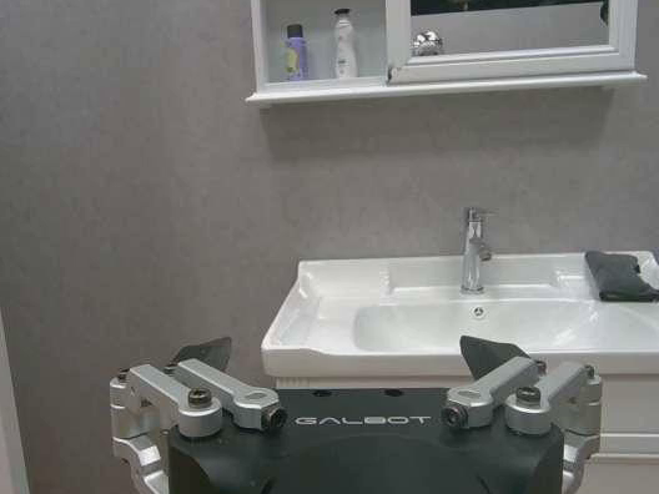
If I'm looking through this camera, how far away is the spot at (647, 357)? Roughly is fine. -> Roughly 67 centimetres.
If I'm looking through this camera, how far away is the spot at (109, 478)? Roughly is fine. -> Roughly 136 centimetres.
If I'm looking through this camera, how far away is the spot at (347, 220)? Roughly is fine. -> Roughly 116 centimetres.
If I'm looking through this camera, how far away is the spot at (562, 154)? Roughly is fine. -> Roughly 109 centimetres.
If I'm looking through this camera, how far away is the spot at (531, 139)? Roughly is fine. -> Roughly 109 centimetres.
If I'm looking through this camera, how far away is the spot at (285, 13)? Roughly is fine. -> Roughly 108 centimetres.
